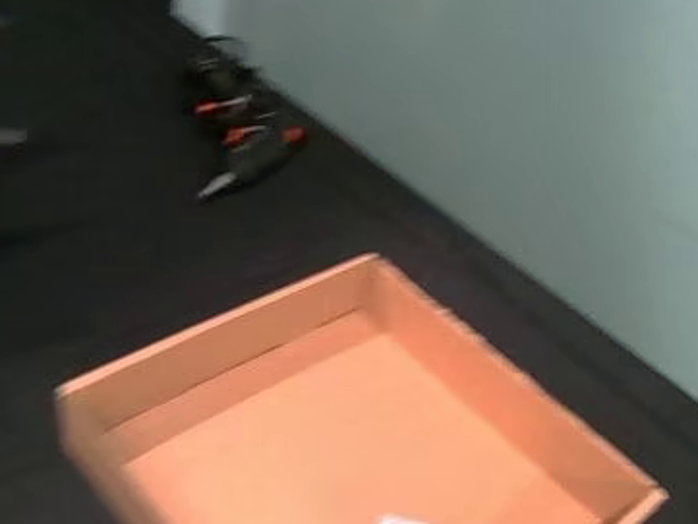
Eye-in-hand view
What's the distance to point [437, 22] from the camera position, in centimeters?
Depth: 87.9 centimeters.
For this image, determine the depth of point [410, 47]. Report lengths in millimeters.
That's 917 millimeters.
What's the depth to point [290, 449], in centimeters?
37.5 centimeters from the camera.
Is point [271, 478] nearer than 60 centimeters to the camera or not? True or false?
true
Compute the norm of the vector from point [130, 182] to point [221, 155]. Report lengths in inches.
Best guess: 3.1 inches.
